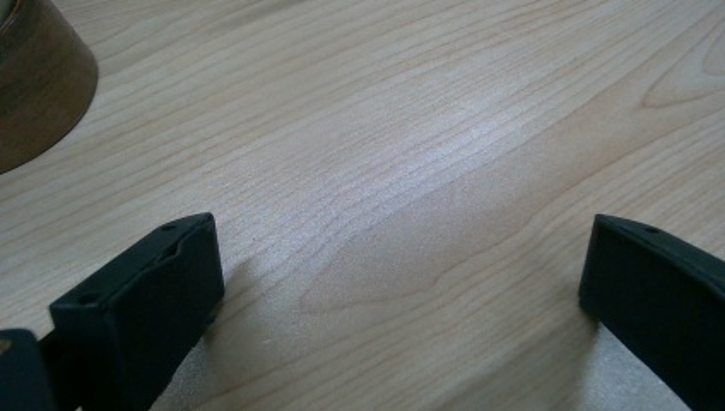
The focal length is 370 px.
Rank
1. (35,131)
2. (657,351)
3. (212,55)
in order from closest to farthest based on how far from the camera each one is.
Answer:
(657,351)
(35,131)
(212,55)

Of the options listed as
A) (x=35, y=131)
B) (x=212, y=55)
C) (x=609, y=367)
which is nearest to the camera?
(x=609, y=367)

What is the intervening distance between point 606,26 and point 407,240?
0.12 metres

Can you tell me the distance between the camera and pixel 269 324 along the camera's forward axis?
0.306 feet

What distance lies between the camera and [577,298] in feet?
0.32

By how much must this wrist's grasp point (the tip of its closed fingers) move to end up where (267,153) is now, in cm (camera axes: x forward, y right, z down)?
(0.3, -3.9, -2.4)

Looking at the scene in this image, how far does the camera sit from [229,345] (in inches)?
3.58

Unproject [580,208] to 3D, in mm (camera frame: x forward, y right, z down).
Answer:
(108, 64, 1)

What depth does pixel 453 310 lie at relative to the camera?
95 millimetres

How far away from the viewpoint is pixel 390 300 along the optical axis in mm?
96

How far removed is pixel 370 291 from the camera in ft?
0.32

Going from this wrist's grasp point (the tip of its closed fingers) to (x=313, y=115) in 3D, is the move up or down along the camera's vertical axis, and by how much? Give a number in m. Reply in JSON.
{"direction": "up", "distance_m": 0.037}

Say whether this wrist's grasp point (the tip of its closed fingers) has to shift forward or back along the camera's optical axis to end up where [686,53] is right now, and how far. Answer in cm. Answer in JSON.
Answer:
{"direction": "forward", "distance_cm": 2.2}

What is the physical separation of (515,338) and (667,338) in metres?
0.03

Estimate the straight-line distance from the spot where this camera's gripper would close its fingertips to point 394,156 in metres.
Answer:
0.02

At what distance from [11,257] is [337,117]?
0.329 ft

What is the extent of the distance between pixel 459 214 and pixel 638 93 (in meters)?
0.08

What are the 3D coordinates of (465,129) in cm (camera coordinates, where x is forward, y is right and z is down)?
(12.0, 3.3, -2.5)

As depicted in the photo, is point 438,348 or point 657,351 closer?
point 657,351

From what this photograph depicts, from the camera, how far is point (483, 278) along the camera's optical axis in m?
0.10

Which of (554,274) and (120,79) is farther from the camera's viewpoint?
(120,79)

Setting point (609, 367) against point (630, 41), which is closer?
point (609, 367)

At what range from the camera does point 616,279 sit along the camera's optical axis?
73 millimetres

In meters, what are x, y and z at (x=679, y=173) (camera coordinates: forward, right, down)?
(0.113, 0.097, -0.010)

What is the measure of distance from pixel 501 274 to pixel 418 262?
22 mm

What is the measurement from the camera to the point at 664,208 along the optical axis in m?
0.11

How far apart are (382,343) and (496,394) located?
1.14 inches
